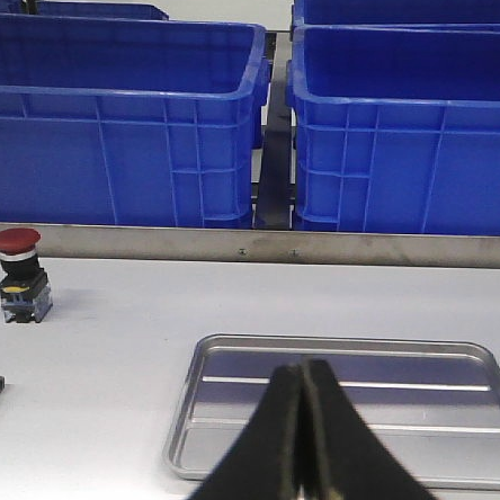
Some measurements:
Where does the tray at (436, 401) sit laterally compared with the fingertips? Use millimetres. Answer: For the tray at (436, 401): 100 millimetres to the right.
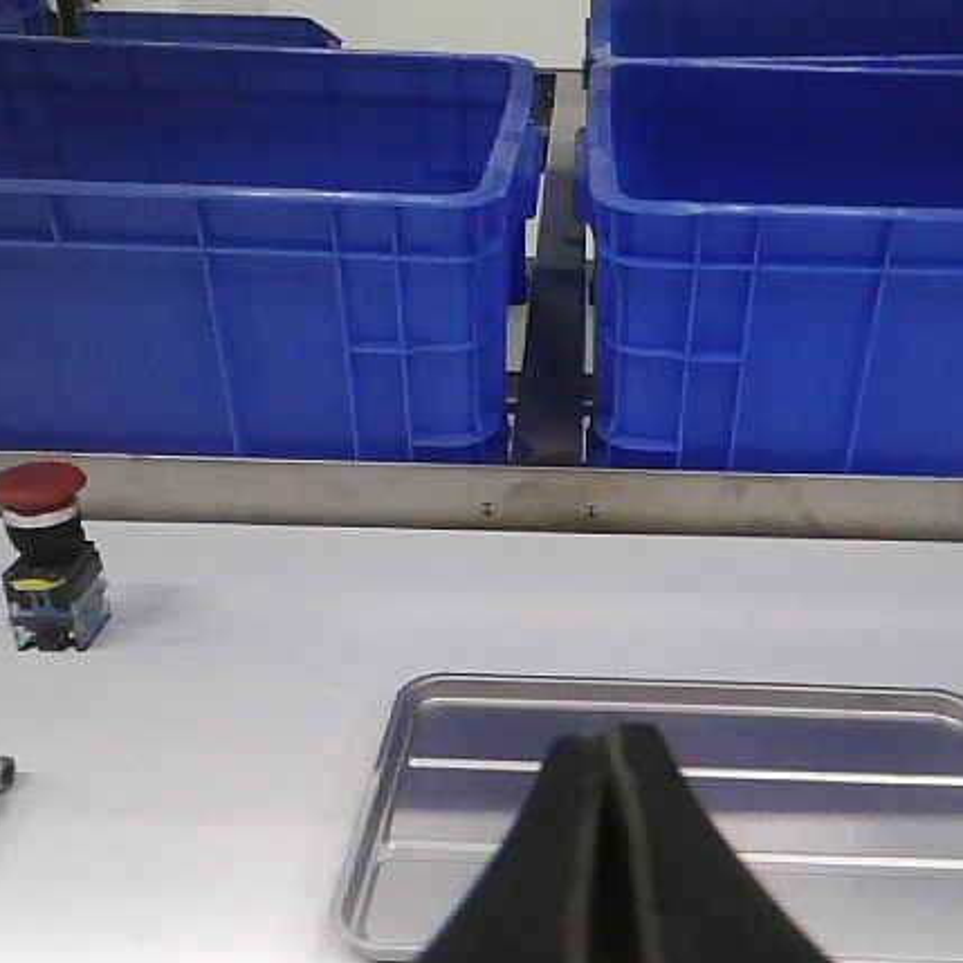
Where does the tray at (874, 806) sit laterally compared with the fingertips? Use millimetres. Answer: For the tray at (874, 806): 100 millimetres to the right.
